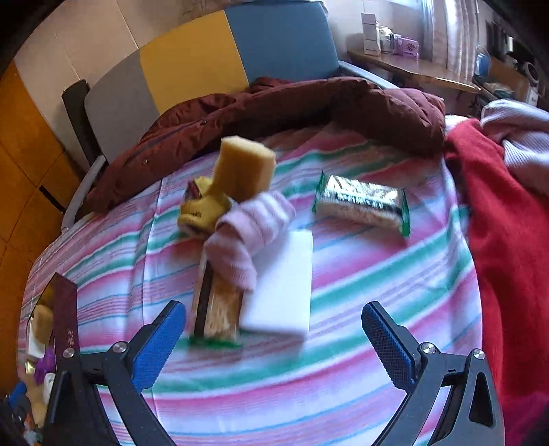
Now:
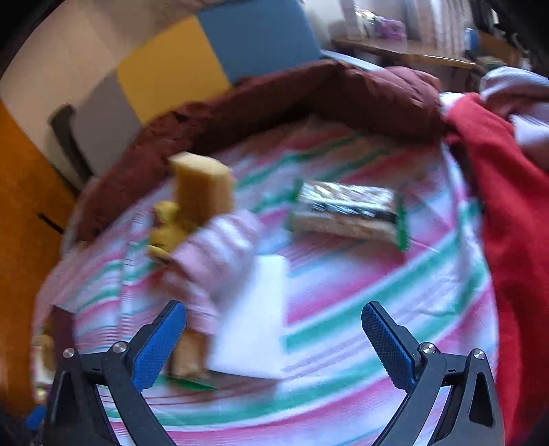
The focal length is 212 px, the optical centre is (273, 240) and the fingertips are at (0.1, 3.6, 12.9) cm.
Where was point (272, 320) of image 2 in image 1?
[304, 282]
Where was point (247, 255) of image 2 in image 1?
[284, 228]
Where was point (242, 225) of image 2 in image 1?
[283, 202]
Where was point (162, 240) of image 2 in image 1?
[200, 209]
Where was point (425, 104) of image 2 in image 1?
[431, 125]
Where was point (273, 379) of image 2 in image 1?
[299, 337]
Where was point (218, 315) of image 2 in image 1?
[257, 275]
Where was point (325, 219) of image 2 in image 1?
[345, 206]
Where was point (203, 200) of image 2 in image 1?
[248, 178]
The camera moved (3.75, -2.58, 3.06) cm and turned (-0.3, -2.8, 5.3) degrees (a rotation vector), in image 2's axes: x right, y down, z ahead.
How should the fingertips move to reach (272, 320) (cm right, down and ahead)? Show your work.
Same point in image 1: (304, 282)
Lens distortion: small
Without the rotation = (304, 282) rotated by (0.3, 2.8, -5.3) degrees = (318, 278)
Parallax in x = 318 - 272 = 46 px
Pixels from centre = 318 - 273 = 45 px
Depth = (focal length × move right - pixels from centre × move ahead) / parallax = (212 × 3.75 - 45 × 3.06) / 46 = (795 - 137.7) / 46 = 657.3 / 46 = 14.3 cm
Right of the camera ≈ 0.0 cm
Down from the camera ≈ 5.7 cm
Offset = (right, down, depth) - fingertips = (0.0, 5.7, 14.3) - (0.1, 3.6, 12.9) = (-0.1, 2.1, 1.4) cm
Would closing now pinch that exact spot? no
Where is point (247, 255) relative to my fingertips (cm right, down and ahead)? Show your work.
Same point in image 1: (284, 228)
Lens distortion: small
Without the rotation = (284, 228) rotated by (0.3, 2.8, -5.3) degrees = (293, 225)
Parallax in x = 293 - 247 = 46 px
Pixels from centre = 293 - 273 = 20 px
Depth = (focal length × move right - pixels from centre × move ahead) / parallax = (212 × 3.75 - 20 × 3.06) / 46 = (795 - 61.2) / 46 = 733.8 / 46 = 16.0 cm
Right of the camera = (x - centre x) × depth / focal length = (247 - 273) × 16.0 / 212 = -2.0 cm
Down from the camera = (y - centre y) × depth / focal length = (255 - 240) × 16.0 / 212 = 1.1 cm
Offset = (right, down, depth) - fingertips = (-2.0, 1.1, 16.0) - (0.1, 3.6, 12.9) = (-2.1, -2.5, 3.1) cm
Would closing now pinch that exact spot? no
